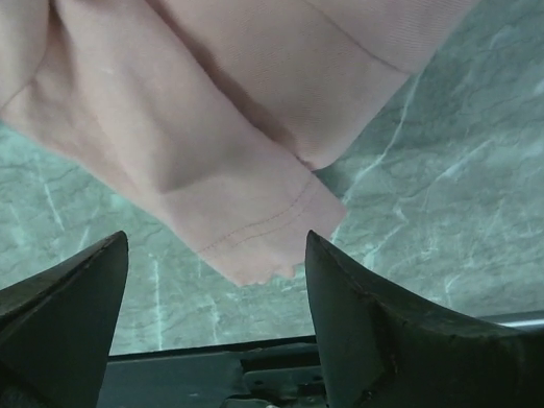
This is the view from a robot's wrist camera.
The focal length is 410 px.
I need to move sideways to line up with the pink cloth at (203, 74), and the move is 0.4 cm to the left.
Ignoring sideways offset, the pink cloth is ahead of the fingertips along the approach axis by 4.3 cm.
